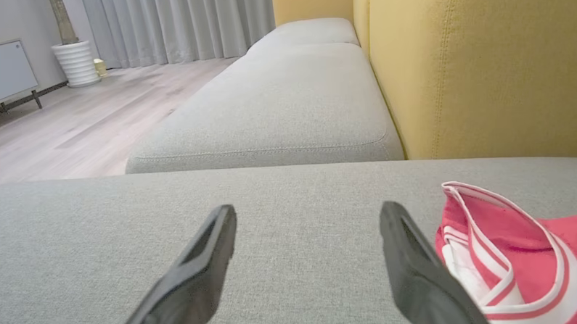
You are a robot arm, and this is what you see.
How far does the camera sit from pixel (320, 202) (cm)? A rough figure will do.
39
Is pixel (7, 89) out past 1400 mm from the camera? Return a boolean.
true
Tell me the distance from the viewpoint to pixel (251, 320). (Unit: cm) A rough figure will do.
26
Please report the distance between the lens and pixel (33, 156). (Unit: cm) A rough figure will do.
182
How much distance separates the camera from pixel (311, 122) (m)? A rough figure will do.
0.71
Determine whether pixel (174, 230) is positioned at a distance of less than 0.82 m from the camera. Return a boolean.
true
